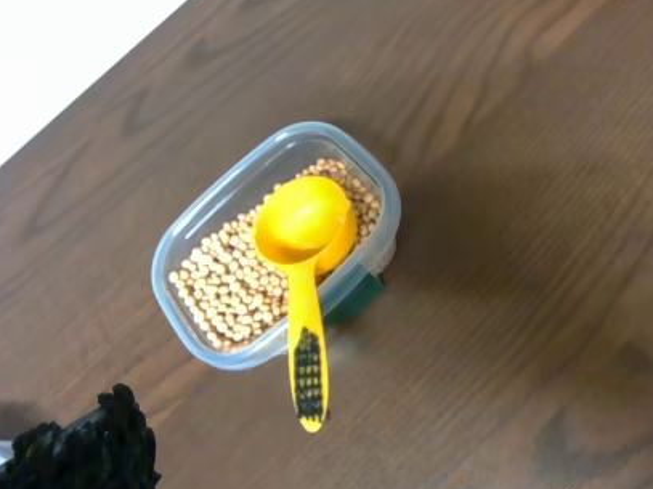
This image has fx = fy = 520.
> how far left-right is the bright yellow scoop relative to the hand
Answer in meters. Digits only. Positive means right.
-0.056
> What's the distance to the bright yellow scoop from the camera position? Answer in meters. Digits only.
0.335
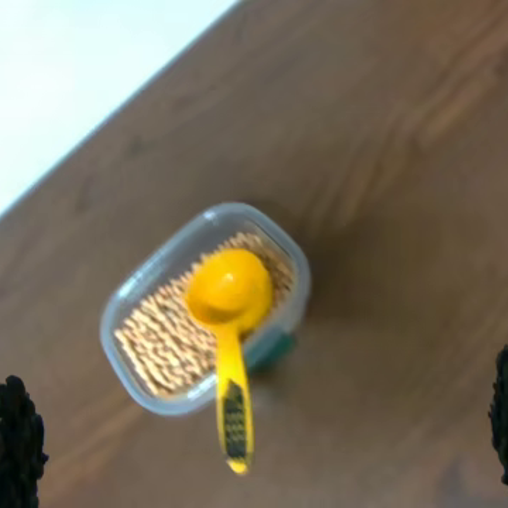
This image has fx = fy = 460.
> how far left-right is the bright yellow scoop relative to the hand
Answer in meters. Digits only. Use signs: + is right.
-0.018
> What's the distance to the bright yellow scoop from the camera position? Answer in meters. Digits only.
0.347
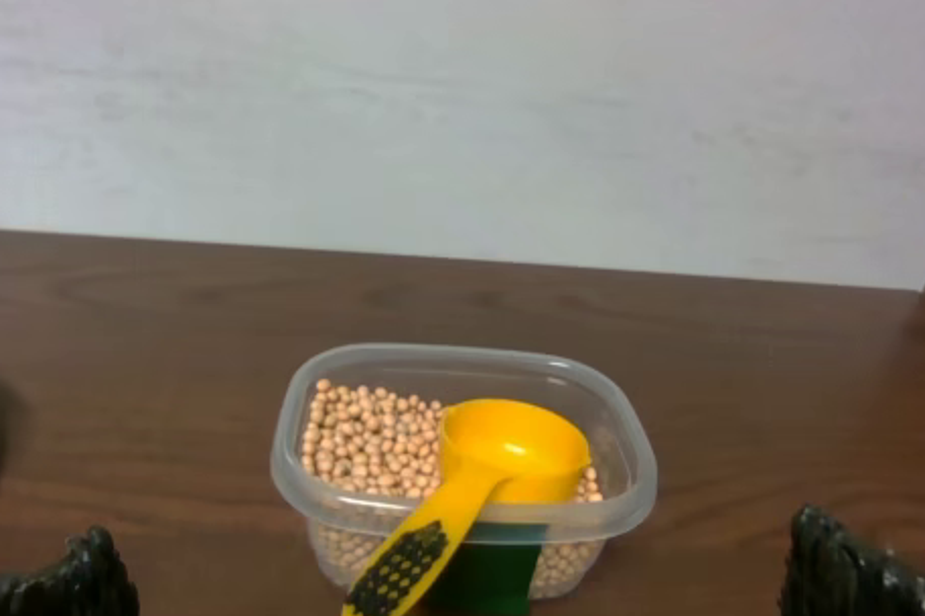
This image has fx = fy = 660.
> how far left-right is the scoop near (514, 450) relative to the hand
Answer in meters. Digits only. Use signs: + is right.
+0.031
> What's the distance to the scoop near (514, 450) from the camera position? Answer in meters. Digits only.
0.295
